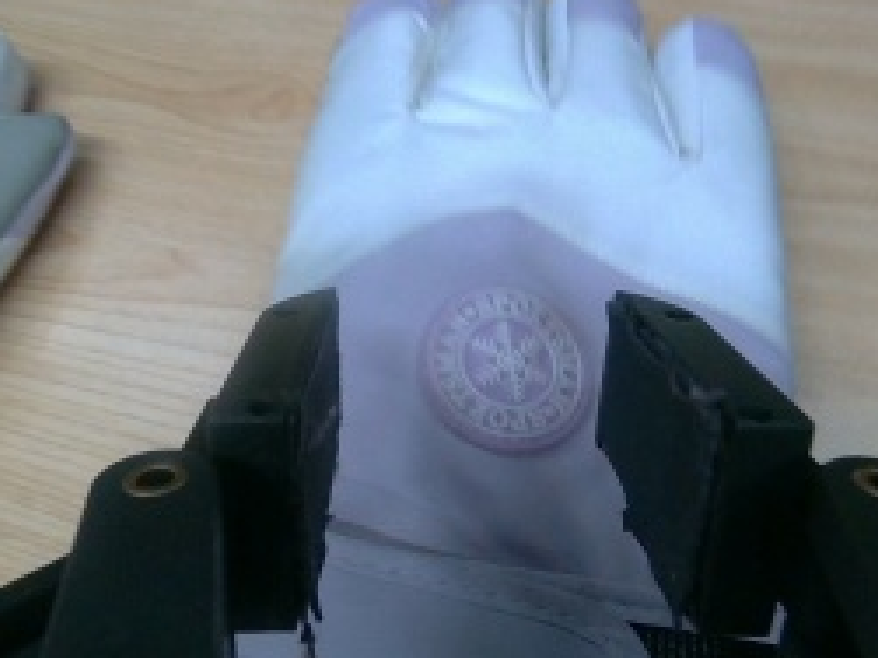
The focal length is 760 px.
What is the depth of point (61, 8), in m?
0.259
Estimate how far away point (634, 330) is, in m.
0.093
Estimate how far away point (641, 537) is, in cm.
8.7
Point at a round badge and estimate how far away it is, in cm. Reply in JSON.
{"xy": [508, 369], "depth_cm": 13.4}
